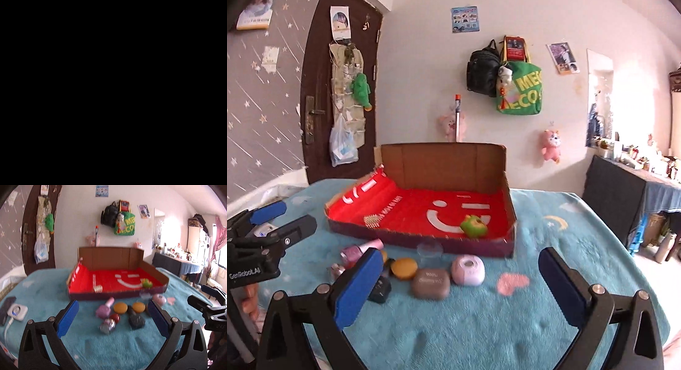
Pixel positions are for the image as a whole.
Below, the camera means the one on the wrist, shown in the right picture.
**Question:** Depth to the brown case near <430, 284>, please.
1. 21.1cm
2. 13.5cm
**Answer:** 1.

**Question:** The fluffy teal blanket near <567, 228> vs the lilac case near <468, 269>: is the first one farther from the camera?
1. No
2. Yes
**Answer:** 2.

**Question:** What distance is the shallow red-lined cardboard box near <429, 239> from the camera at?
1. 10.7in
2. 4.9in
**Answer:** 1.

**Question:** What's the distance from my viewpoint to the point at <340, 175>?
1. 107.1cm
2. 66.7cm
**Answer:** 1.

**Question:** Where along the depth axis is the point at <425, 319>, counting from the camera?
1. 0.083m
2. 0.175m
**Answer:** 2.

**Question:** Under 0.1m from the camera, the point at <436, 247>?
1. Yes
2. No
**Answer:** 2.

